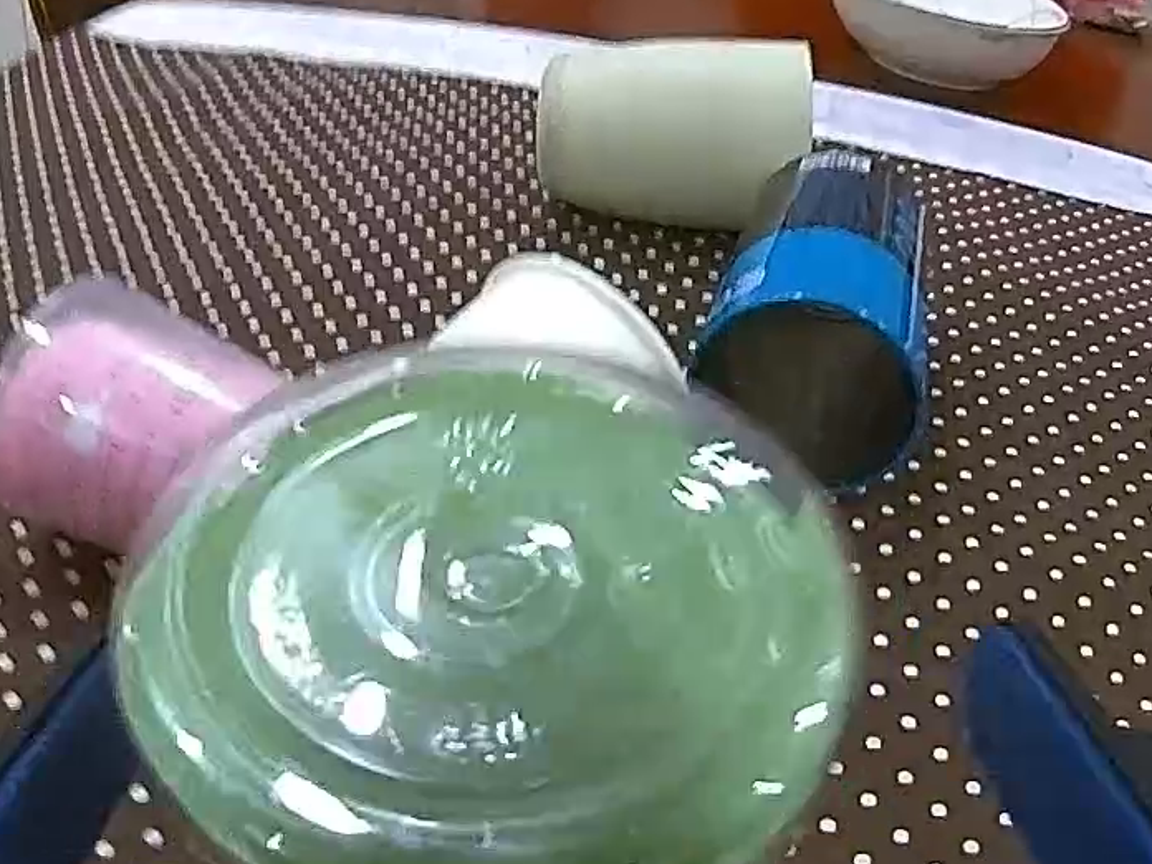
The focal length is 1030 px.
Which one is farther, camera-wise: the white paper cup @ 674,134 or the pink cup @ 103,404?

white paper cup

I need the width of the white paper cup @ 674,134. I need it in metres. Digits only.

0.072

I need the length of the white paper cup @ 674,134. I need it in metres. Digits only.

0.105

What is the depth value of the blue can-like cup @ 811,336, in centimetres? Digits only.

26.5

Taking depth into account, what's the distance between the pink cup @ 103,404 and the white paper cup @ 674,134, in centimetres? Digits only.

23.6

